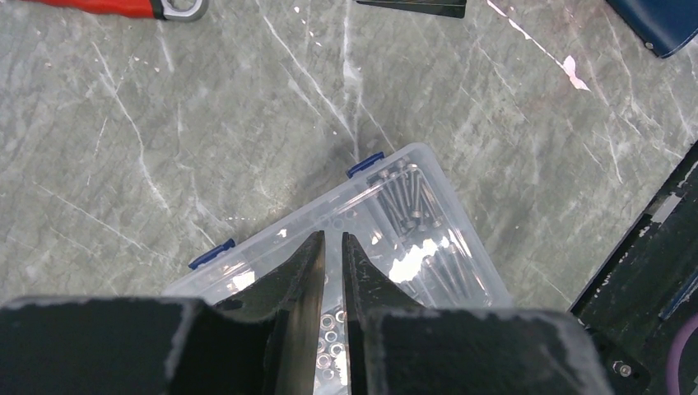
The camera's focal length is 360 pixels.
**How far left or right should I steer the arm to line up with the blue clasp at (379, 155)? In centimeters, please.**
right by 2.7

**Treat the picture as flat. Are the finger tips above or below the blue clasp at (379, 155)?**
below

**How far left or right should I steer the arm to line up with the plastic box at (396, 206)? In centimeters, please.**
right by 4.1

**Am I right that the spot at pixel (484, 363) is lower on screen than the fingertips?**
yes

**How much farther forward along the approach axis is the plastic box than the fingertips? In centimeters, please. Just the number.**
8.0

